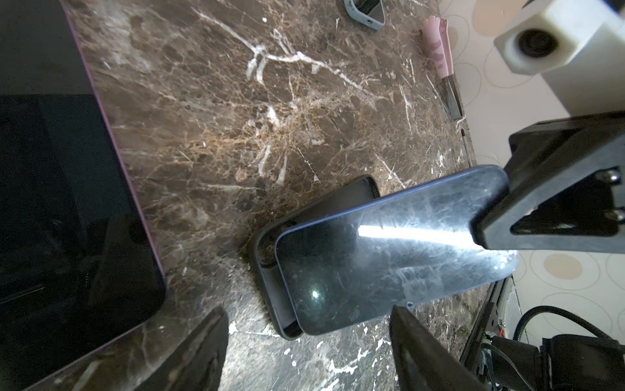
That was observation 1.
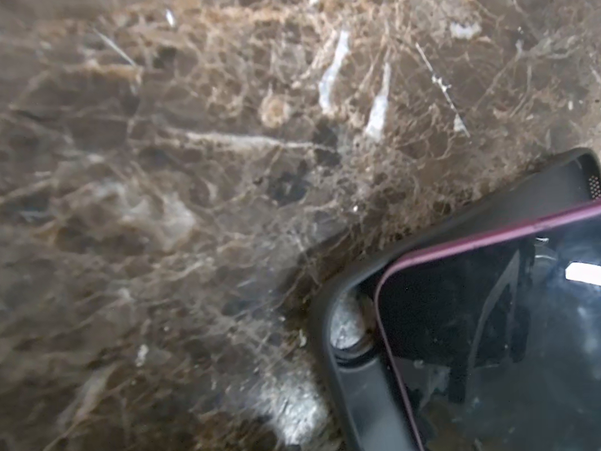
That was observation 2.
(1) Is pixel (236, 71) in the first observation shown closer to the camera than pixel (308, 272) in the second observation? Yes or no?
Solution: No
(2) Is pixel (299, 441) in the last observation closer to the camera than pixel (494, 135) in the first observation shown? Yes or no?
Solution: Yes
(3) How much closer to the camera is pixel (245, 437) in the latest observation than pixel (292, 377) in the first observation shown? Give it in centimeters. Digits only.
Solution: 5.4
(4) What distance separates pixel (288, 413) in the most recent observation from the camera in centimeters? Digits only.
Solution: 10.0
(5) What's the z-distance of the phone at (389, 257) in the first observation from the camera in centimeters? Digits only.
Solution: 13.5
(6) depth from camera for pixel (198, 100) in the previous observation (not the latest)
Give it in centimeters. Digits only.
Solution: 13.7
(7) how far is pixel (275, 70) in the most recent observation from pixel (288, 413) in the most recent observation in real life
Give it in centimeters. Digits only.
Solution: 8.4
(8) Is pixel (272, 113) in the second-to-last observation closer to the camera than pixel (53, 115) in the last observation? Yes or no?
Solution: No
